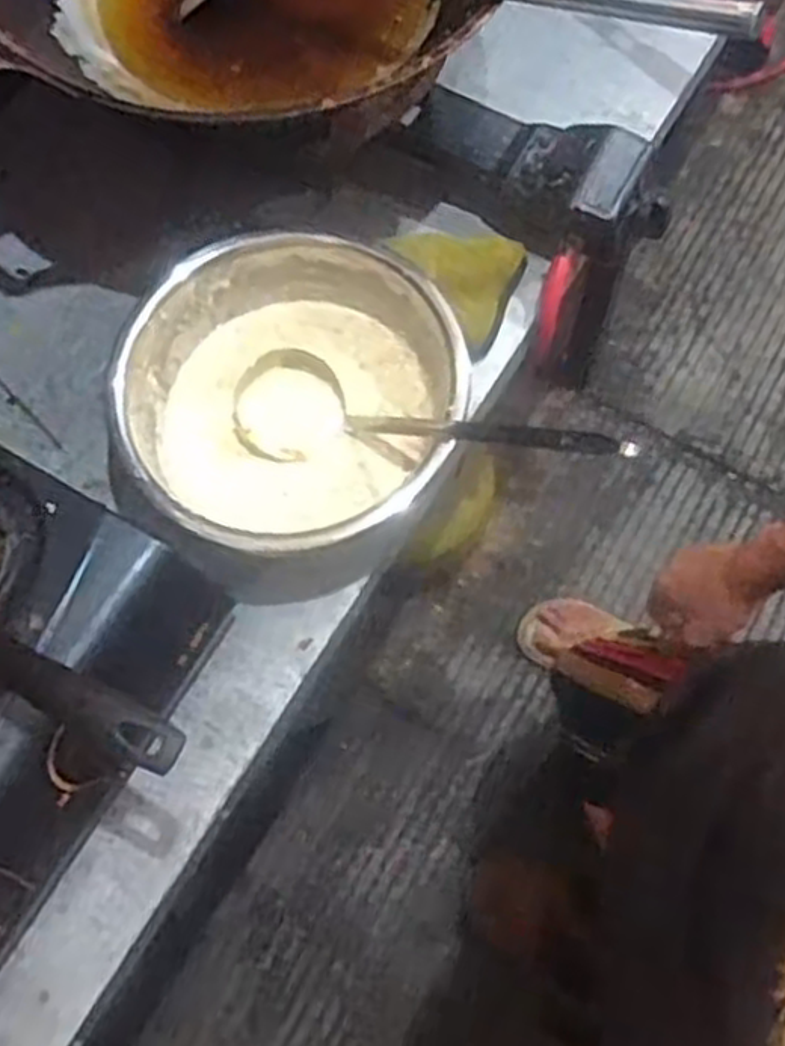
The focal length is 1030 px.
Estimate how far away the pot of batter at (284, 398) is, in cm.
83.9
